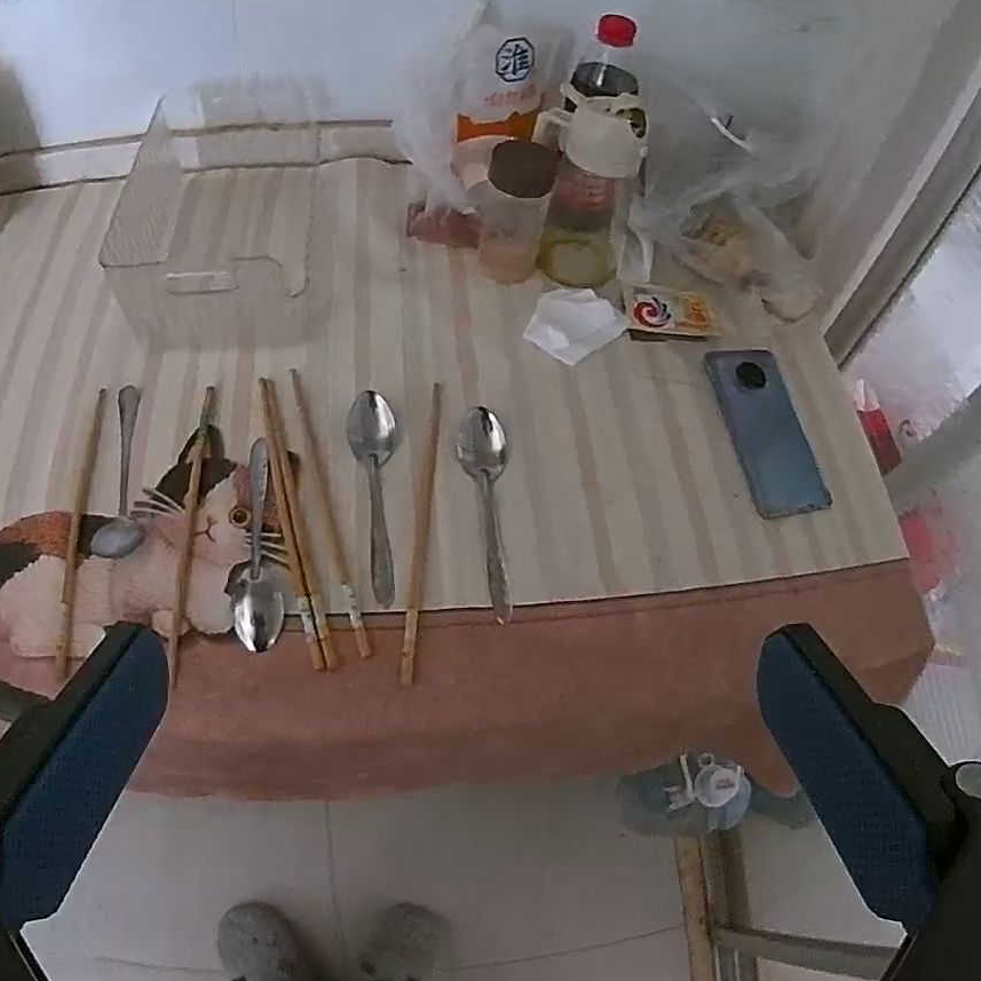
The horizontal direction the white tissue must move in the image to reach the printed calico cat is left.
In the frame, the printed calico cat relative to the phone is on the left.
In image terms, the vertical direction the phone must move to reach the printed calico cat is down.
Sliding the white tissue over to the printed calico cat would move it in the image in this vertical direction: down.
